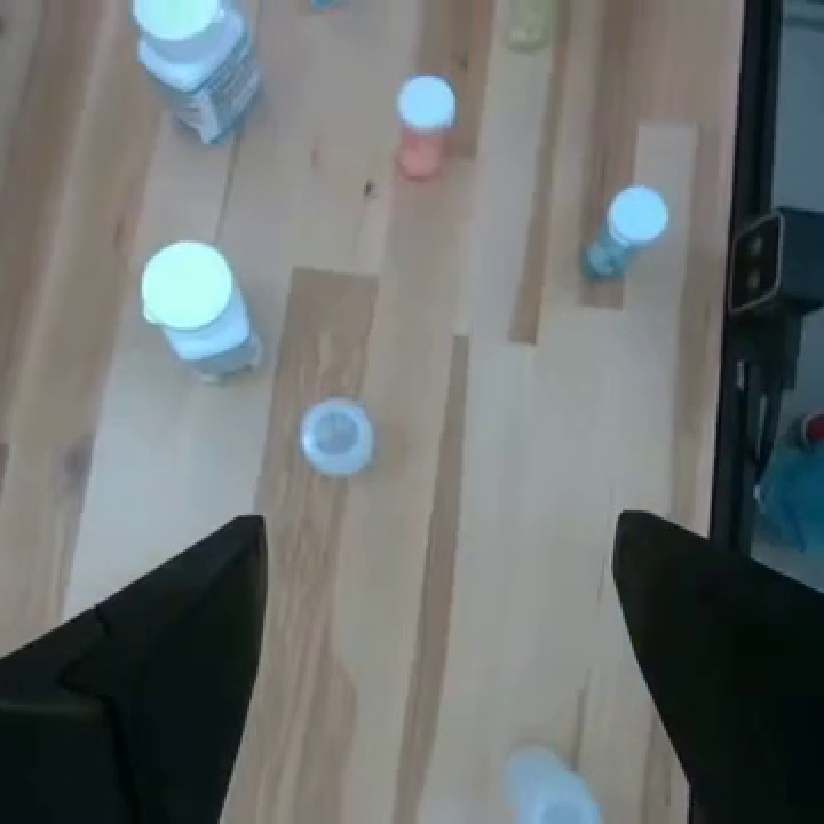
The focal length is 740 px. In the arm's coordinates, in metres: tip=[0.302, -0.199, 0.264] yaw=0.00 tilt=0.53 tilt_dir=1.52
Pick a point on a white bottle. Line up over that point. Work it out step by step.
White bottle: at (195, 44)
Going straight down, the gripper lands at: (379, 552)
Error right in the image ≈ -0.085 m
Error up in the image ≈ 0.227 m
Image right, in the arm's axes = (cos(yaw), sin(yaw)) = (cos(0.00), sin(0.00)) = (1.000, 0.000)
Image up, in the arm's axes = (-sin(yaw), cos(yaw)) = (0.000, 1.000)
Move = error right × image right + error up × image up = -0.085 × (1.000, 0.000) + 0.227 × (0.000, 1.000) = (-0.085, 0.227) m
New position = tip + move = (0.302, -0.199) + (-0.085, 0.227) = (0.217, 0.028) m
Distance to move = √((-0.085)² + 0.227²) = 0.242 m
Lined up before moving (within 0.02 m)? 0.242 ≥ 0.02, so no
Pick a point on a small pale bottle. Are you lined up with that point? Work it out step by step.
Small pale bottle: at (424, 99)
Going straight down, the gripper lands at: (379, 552)
Error right in the image ≈ 0.020 m
Error up in the image ≈ 0.210 m
Image right, in the arm's axes = (cos(yaw), sin(yaw)) = (cos(0.00), sin(0.00)) = (1.000, 0.000)
Image up, in the arm's axes = (-sin(yaw), cos(yaw)) = (0.000, 1.000)
Move = error right × image right + error up × image up = 0.020 × (1.000, 0.000) + 0.210 × (0.000, 1.000) = (0.020, 0.210) m
New position = tip + move = (0.302, -0.199) + (0.020, 0.210) = (0.322, 0.011) m
Distance to move = √(0.020² + 0.210²) = 0.211 m
Lined up (within 0.02 m)? 0.211 ≥ 0.02, so no
